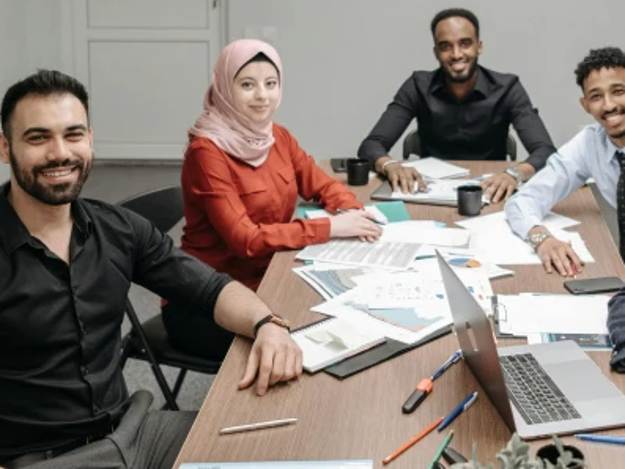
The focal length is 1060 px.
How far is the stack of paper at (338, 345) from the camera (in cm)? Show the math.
Endpoints: (302, 368), (383, 335)
Physical size: about 17.5 cm
Apparent size = sqrt((383 - 302)^2 + (368 - 335)^2) = 87 px
Distance from the camera = focal length * physical size / apparent size = 1060 * 17.5 / 87 = 213.2 cm
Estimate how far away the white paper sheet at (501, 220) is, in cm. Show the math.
Endpoints: (455, 222), (579, 222)
Physical size: about 36.2 cm
Apparent size = 579 - 455 = 124 px
Distance from the camera = focal length * physical size / apparent size = 1060 * 36.2 / 124 = 309.5 cm
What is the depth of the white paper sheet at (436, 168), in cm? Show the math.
Endpoints: (402, 162), (469, 175)
Physical size: about 24.4 cm
Apparent size = sqrt((469 - 402)^2 + (175 - 162)^2) = 68 px
Distance from the camera = focal length * physical size / apparent size = 1060 * 24.4 / 68 = 380.4 cm
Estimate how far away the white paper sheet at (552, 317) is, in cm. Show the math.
Endpoints: (495, 315), (607, 312)
Physical size: about 24.3 cm
Apparent size = sqrt((607 - 495)^2 + (315 - 312)^2) = 112 px
Distance from the camera = focal length * physical size / apparent size = 1060 * 24.3 / 112 = 230.0 cm
